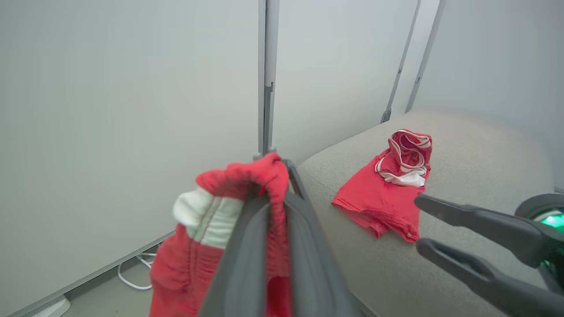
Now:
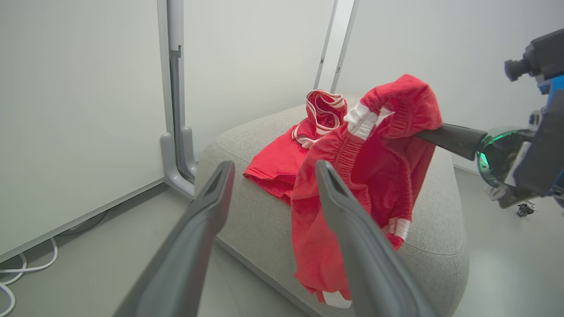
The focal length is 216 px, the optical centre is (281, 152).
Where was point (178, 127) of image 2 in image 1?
[266, 147]
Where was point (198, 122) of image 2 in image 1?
[282, 141]
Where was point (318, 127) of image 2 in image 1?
[402, 165]
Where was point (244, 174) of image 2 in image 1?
[332, 203]
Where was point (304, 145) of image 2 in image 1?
[387, 179]
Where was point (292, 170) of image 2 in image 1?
[377, 205]
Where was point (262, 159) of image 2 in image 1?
[348, 190]
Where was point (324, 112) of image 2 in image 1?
[408, 150]
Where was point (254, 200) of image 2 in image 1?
[340, 225]
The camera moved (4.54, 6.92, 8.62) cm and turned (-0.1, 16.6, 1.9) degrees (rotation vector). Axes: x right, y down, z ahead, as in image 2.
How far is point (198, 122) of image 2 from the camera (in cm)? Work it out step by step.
Match in image 1: (282, 141)
Lens distortion: small
With the camera's turn undone = (282, 141) rotated by (0.1, -16.6, -1.9) degrees = (217, 141)
Shift in x = 217 − 198 = 19 px
Pixels from centre = 217 − 281 = -64 px
Depth = (focal length × move right − pixels from centre × move ahead) / shift = (216 × 4.54 − (-64) × 8.62) / 19 = (980.64 − (-551.68)) / 19 = 1532.32 / 19 = 80.6 cm
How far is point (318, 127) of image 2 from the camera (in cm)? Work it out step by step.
Match in image 1: (402, 165)
Lens distortion: small
With the camera's turn undone = (402, 165) rotated by (0.1, -16.6, -1.9) degrees = (330, 161)
Shift in y = 161 − 127 = 34 px
Pixels from centre = 161 − 152 = 9 px
Depth = (focal length × move down − pixels from centre × move ahead) / shift = (216 × 6.92 − 9 × 8.62) / 34 = (1494.72 − 77.58) / 34 = 1417.14 / 34 = 41.7 cm
